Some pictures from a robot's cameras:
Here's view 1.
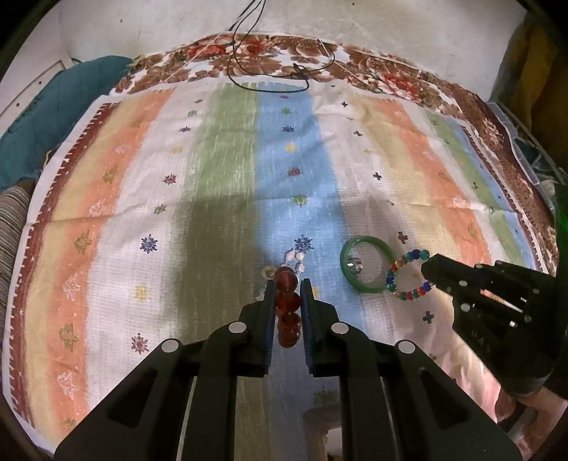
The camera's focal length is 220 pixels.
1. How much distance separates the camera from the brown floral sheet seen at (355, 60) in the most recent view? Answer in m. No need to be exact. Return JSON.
{"result_m": 0.55}
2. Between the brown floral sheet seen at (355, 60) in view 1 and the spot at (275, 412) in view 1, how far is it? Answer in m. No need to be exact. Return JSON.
{"result_m": 0.90}
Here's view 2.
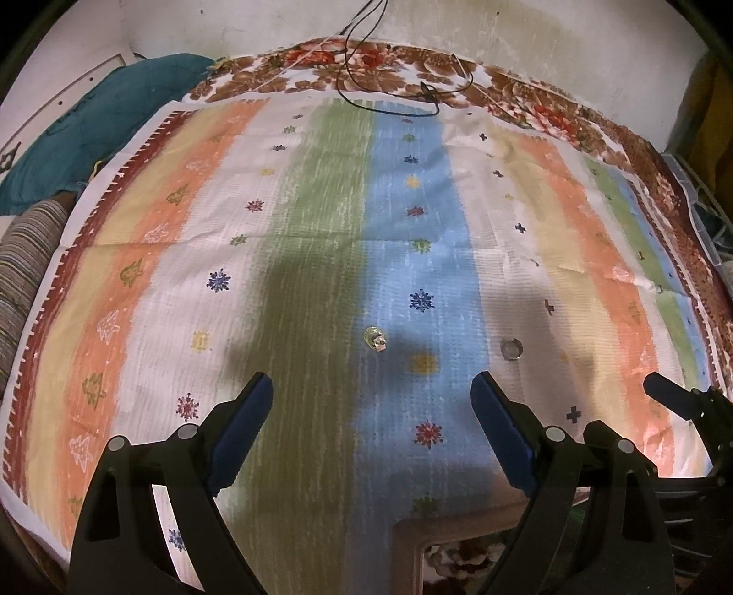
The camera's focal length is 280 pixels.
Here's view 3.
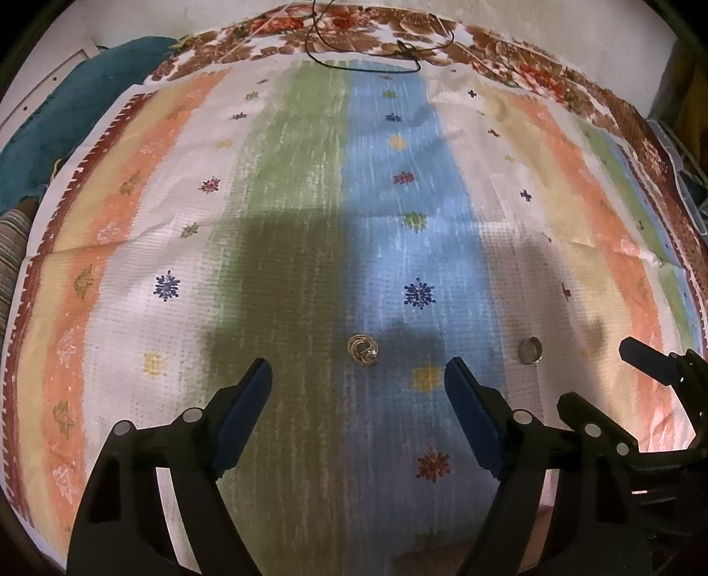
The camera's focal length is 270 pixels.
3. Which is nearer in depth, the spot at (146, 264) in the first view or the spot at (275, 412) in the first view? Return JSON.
{"result": "spot at (275, 412) in the first view"}
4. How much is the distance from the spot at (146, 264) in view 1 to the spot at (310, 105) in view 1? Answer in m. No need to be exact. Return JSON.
{"result_m": 0.43}
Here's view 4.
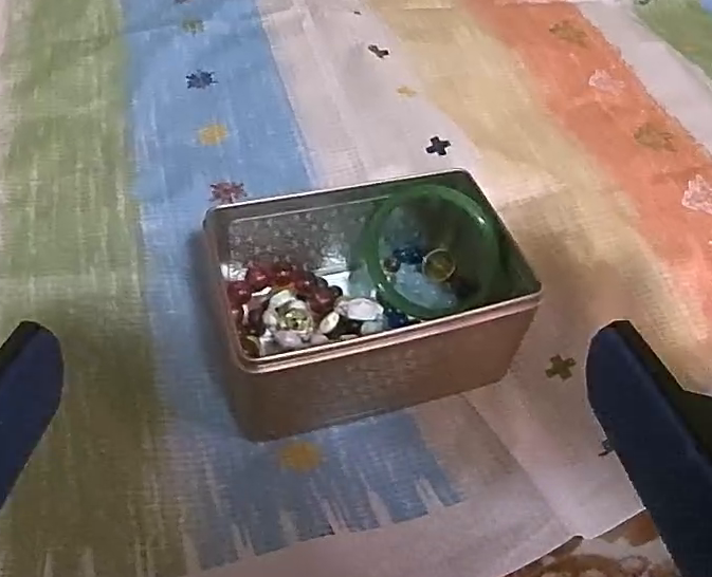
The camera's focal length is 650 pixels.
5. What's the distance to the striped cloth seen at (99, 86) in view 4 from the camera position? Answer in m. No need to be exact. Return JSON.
{"result_m": 0.43}
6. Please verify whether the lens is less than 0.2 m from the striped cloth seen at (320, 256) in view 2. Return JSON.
{"result": false}
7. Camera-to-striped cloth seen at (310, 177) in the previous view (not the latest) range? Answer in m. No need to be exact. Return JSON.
{"result_m": 0.23}
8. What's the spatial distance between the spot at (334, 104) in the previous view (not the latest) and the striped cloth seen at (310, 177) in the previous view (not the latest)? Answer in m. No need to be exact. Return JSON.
{"result_m": 0.14}
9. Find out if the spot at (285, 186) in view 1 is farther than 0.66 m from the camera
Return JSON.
{"result": false}
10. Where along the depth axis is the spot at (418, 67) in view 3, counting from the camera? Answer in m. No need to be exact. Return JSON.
{"result_m": 0.36}
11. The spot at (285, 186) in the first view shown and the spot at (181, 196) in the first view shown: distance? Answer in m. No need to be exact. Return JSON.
{"result_m": 0.14}
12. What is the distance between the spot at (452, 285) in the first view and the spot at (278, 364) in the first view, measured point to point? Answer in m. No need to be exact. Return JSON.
{"result_m": 0.17}
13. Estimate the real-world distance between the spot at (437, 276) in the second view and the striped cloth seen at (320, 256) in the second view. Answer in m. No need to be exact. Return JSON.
{"result_m": 0.11}
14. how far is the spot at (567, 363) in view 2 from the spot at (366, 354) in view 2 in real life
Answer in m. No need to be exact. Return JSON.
{"result_m": 0.20}
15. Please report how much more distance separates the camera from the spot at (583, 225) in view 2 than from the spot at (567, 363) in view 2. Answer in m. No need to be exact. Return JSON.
{"result_m": 0.12}
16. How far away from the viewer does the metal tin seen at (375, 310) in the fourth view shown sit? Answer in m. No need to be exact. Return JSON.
{"result_m": 0.34}
